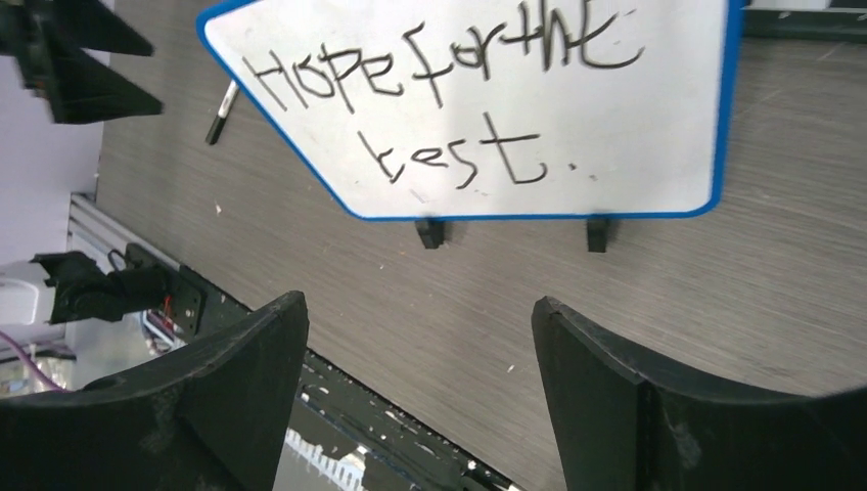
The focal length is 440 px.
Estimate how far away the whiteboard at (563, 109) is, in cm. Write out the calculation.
Physical span ≈ 30.1 cm
Opposite edges: (260, 109), (730, 109)
Span in pixels = 730 − 260 = 470 px
Depth = focal length × physical span / span in pixels = 440 × 30.1 / 470 = 28.2 cm
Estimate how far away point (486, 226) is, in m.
0.39
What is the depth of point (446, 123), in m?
0.29
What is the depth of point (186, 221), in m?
0.61
